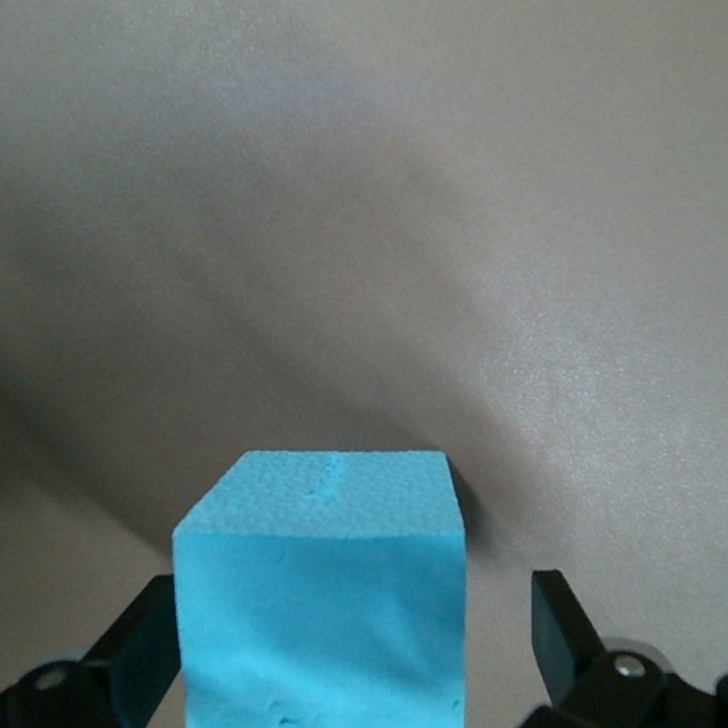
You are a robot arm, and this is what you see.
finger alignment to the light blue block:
left: 0 in; up: 1 in
